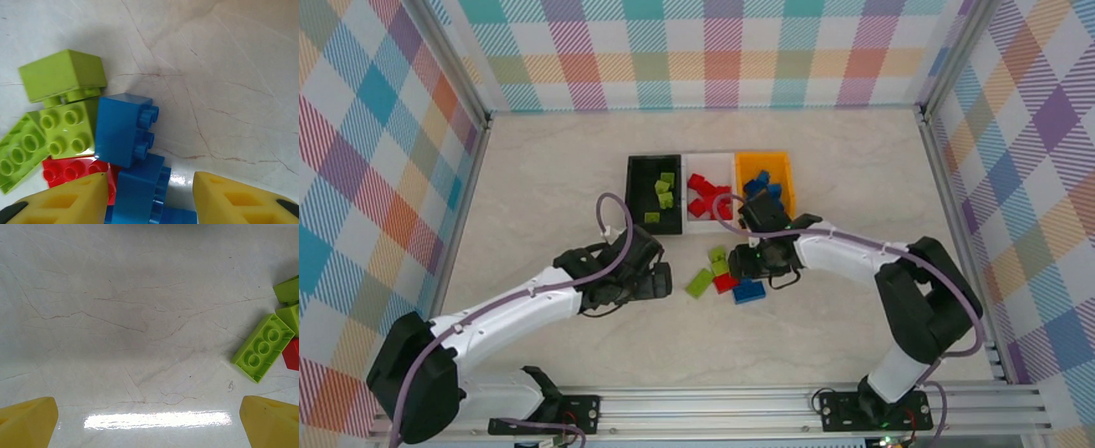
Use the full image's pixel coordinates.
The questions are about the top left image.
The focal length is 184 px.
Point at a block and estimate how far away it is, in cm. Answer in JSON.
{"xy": [63, 74], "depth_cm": 8.8}
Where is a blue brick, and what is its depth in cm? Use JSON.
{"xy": [140, 189], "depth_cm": 8.8}
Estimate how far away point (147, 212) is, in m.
0.090
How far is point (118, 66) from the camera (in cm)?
11.3
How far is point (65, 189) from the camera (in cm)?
7.2
